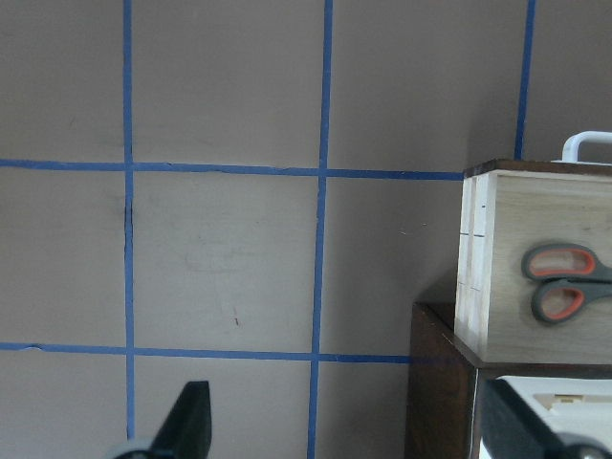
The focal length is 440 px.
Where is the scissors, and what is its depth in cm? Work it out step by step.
Position in the image: (575, 279)
Opposite edges: (561, 244), (577, 313)
Size in the image = √((577 - 561)² + (313 - 244)²) = 71 px
True size ≈ 6.9 cm
Depth = focal length · true size / size in the image = 440 · 6.9 / 71 = 42.8 cm
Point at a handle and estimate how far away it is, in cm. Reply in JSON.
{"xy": [589, 136], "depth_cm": 40.0}
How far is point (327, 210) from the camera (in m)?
0.554
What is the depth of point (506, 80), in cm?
53.7
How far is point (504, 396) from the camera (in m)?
0.131
